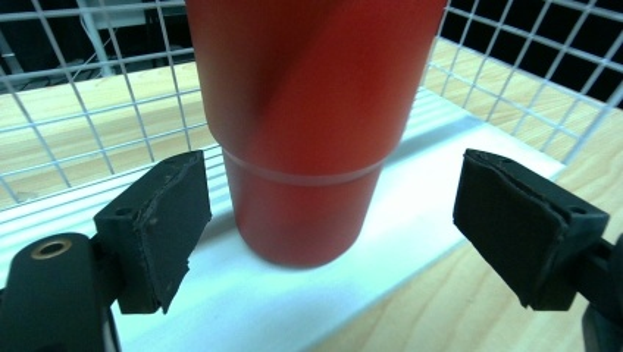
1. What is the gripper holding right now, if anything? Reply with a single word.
Nothing
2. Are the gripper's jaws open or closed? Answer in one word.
Open
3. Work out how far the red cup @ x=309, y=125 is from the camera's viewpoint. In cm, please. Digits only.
9.6
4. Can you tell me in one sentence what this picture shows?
A red cup-like object stands on a white surface between two black gripper jaws, with white wire mesh and light wood around it.
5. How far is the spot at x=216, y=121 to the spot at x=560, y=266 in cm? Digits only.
10.5
